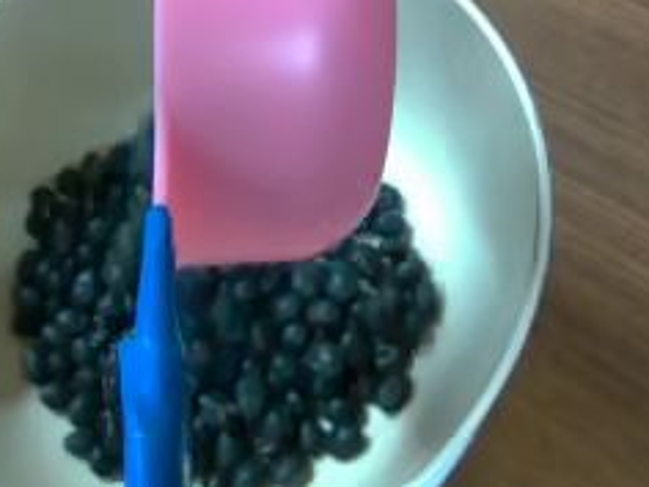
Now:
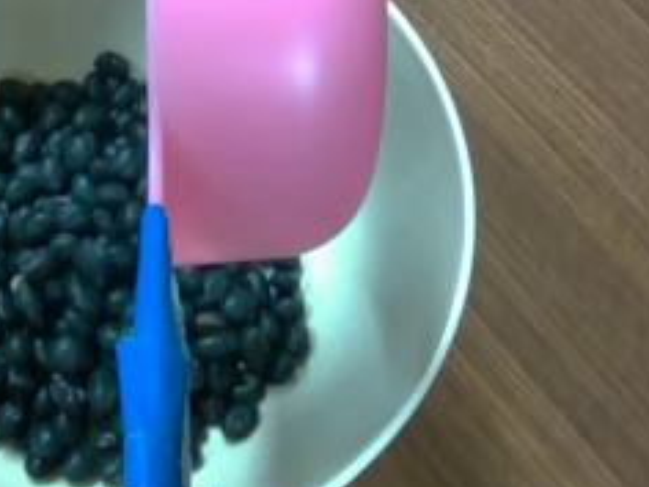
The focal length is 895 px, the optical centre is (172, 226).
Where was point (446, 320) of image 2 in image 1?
[542, 229]
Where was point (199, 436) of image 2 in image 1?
[356, 417]
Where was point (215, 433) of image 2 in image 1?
[374, 410]
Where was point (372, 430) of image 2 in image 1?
[497, 360]
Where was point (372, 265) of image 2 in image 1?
[475, 198]
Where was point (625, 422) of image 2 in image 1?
out of view
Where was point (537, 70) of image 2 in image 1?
out of view
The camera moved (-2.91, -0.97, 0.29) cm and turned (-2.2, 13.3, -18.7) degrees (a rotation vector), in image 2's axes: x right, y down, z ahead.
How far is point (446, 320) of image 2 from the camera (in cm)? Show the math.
In image 1: (542, 229)
Lens distortion: small
Corrected for the turn = (542, 229) rotated by (2.2, -13.3, 18.7) degrees = (306, 275)
Shift in x = 306 - 446 = -140 px
Pixels from centre = 306 - 172 = 134 px
Depth = (focal length * move right - pixels from centre * move ahead) / shift = (895 * (-2.91) - 134 * 0.29) / (-140) = (-2604.45 - 38.86) / (-140) = -2643.31 / (-140) = 18.9 cm
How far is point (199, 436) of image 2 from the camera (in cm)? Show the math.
In image 1: (356, 417)
Lens distortion: small
Corrected for the turn = (356, 417) rotated by (2.2, -13.3, 18.7) degrees = (85, 394)
Shift in x = 85 - 199 = -114 px
Pixels from centre = 85 - 172 = -87 px
Depth = (focal length * move right - pixels from centre * move ahead) / shift = (895 * (-2.91) - (-87) * 0.29) / (-114) = (-2604.45 - (-25.23)) / (-114) = -2579.22 / (-114) = 22.6 cm
